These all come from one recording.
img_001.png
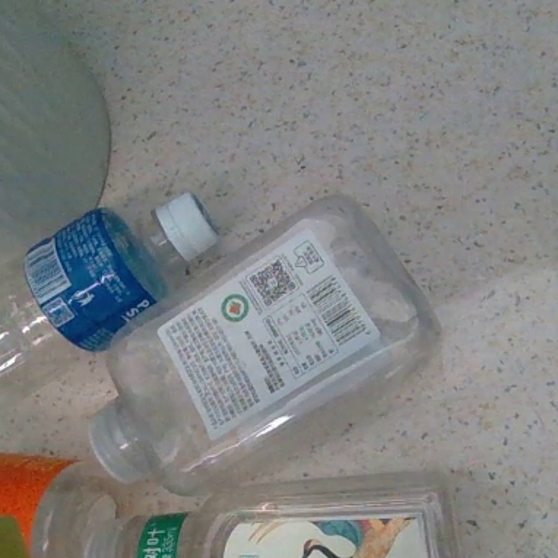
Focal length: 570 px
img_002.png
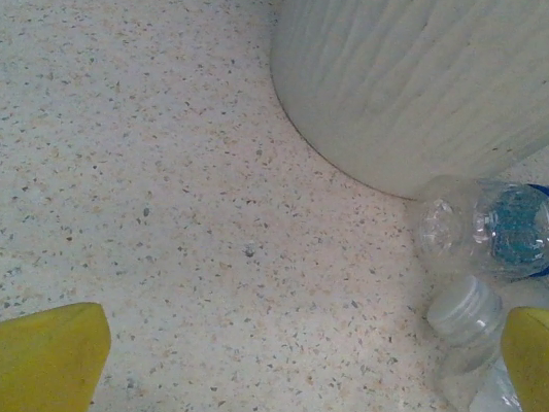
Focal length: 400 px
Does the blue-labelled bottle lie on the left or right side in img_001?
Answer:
left
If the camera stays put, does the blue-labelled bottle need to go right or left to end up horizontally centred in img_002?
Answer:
left
